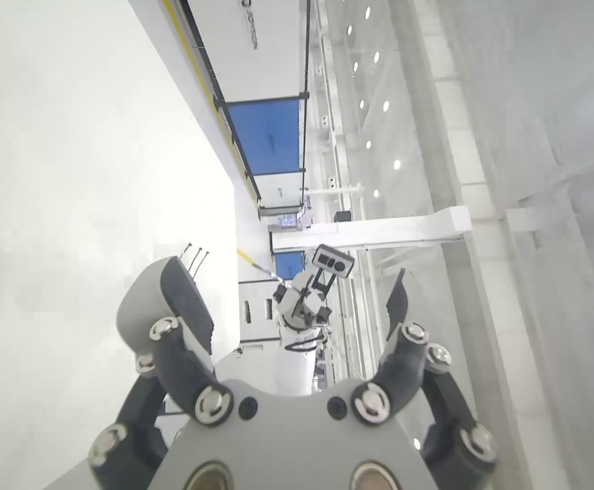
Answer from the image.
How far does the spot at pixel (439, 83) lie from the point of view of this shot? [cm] 319.6 cm or so.
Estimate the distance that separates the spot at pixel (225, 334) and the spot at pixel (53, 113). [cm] That's roughly 57.1 cm.
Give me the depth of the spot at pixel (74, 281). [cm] 19.8 cm, roughly.
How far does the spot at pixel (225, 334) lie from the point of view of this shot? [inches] Somewhere near 23.9 in.
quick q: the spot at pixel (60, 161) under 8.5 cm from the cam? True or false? false
